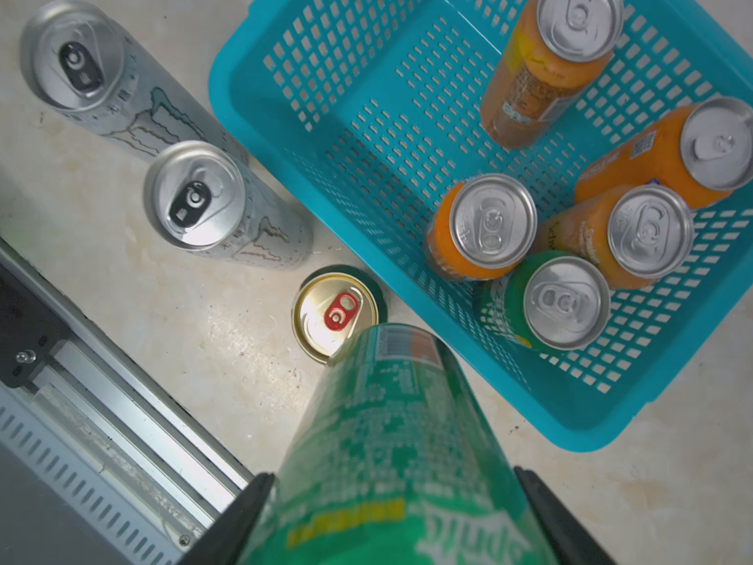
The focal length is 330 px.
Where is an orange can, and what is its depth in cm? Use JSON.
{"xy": [699, 153], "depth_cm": 20.4}
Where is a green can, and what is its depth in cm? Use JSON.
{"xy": [546, 305], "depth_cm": 20.6}
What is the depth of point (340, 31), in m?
0.253
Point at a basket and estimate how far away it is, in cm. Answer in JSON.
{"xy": [351, 71], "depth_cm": 28.7}
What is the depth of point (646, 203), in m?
0.205
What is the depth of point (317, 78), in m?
0.263
